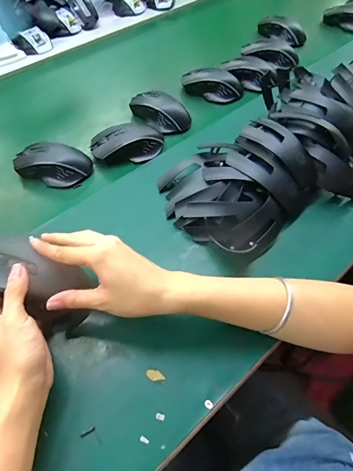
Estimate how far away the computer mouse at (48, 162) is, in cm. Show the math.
Edges: (18, 153), (89, 176)
Physical size ≈ 11.4 cm
Apparent size = √((89 − 18)² + (176 − 153)²) = 75 px
Focal length ≈ 340 px
Depth = focal length × physical size ÷ apparent size = 340 × 11.4 ÷ 75 = 51.7 cm
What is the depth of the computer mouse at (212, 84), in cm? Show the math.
Edges: (181, 78), (243, 92)
Physical size ≈ 12.2 cm
Apparent size = √((243 − 181)² + (92 − 78)²) = 64 px
Depth = focal length × physical size ÷ apparent size = 340 × 12.2 ÷ 64 = 64.8 cm
